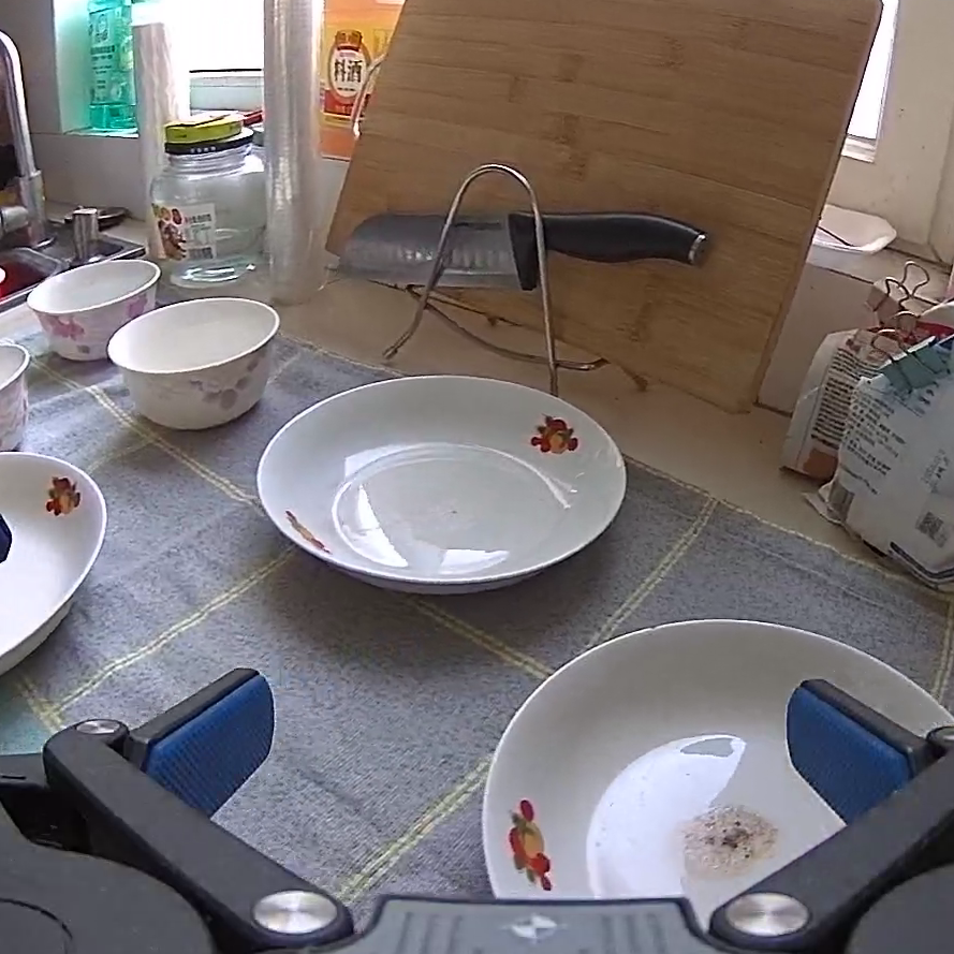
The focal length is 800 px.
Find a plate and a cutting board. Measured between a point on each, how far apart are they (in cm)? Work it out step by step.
Plate: at (426, 484), depth ≈ 41.9 cm
Cutting board: at (694, 92), depth ≈ 40.3 cm
Gap in the image plane ≈ 26.5 cm
Depth gap = 41.9 − 40.3 = 1.6 cm
Total distance = √(gap in the image plane² + depth gap²) = √(26.5² + 1.6²) = 26.5 cm
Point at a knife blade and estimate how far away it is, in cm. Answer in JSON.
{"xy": [492, 252], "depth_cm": 48.1}
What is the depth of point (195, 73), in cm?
88.0
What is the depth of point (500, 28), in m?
0.474
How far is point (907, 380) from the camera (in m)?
0.367
